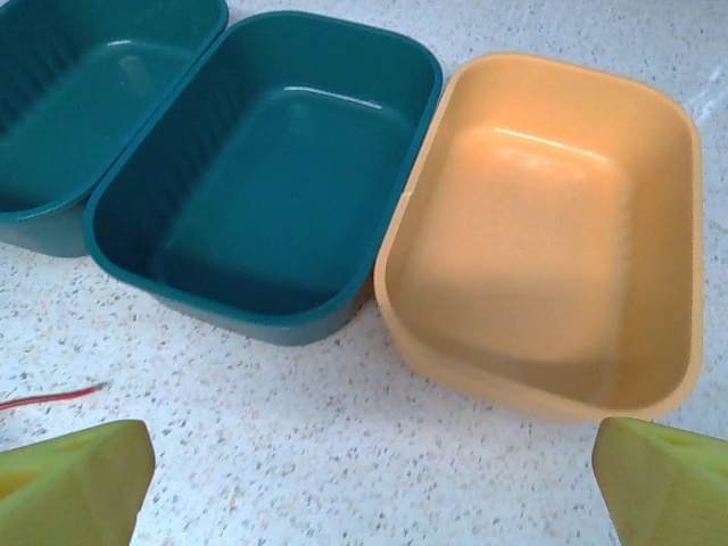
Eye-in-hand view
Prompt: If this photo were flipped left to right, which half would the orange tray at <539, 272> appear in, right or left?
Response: left

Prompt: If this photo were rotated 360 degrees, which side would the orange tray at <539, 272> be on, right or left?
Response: right

